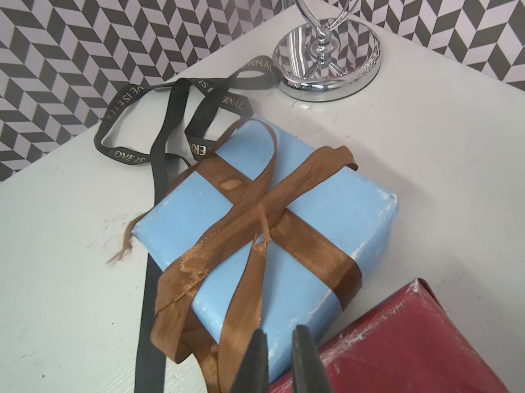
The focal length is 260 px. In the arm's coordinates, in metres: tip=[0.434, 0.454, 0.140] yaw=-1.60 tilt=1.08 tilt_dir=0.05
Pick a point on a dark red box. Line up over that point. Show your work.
Dark red box: pixel (401, 362)
Going straight down, the gripper lands at: (283, 354)
Gap right in the picture ≈ 0.055 m
Gap up in the picture ≈ -0.004 m
Picture right, in the arm's axes = (cos(yaw), sin(yaw)) = (cos(-1.60), sin(-1.60)) = (-0.029, -1.000)
Picture up, in the arm's axes = (-sin(yaw), cos(yaw)) = (1.000, -0.029)
Move = gap right × picture right + gap up × picture up = 0.055 × (-0.029, -1.000) + (-0.004) × (1.000, -0.029) = (-0.006, -0.055) m
Goal = tip + move = (0.434, 0.454) + (-0.006, -0.055) = (0.428, 0.399) m
Distance to move = √((-0.006)² + (-0.055)²) = 0.055 m
Lined up to begin with (within 0.02 m)? 0.055 ≥ 0.02, so no
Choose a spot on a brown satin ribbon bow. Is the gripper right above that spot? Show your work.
Brown satin ribbon bow: pixel (258, 221)
Going straight down, the gripper lands at: (283, 354)
Gap right in the picture ≈ -0.012 m
Gap up in the picture ≈ 0.072 m
Picture right, in the arm's axes = (cos(yaw), sin(yaw)) = (cos(-1.60), sin(-1.60)) = (-0.029, -1.000)
Picture up, in the arm's axes = (-sin(yaw), cos(yaw)) = (1.000, -0.029)
Move = gap right × picture right + gap up × picture up = -0.012 × (-0.029, -1.000) + 0.072 × (1.000, -0.029) = (0.072, 0.010) m
Goal = tip + move = (0.434, 0.454) + (0.072, 0.010) = (0.506, 0.464) m
Distance to move = √(0.072² + 0.010²) = 0.073 m
Lined up (within 0.02 m)? 0.073 ≥ 0.02, so no
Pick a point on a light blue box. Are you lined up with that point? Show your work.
Light blue box: pixel (350, 210)
Going straight down, the gripper lands at: (283, 354)
Gap right in the picture ≈ 0.048 m
Gap up in the picture ≈ 0.076 m
Picture right, in the arm's axes = (cos(yaw), sin(yaw)) = (cos(-1.60), sin(-1.60)) = (-0.029, -1.000)
Picture up, in the arm's axes = (-sin(yaw), cos(yaw)) = (1.000, -0.029)
Move = gap right × picture right + gap up × picture up = 0.048 × (-0.029, -1.000) + 0.076 × (1.000, -0.029) = (0.075, -0.050) m
Goal = tip + move = (0.434, 0.454) + (0.075, -0.050) = (0.509, 0.404) m
Distance to move = √(0.075² + (-0.050)²) = 0.090 m
Lined up (within 0.02 m)? 0.090 ≥ 0.02, so no
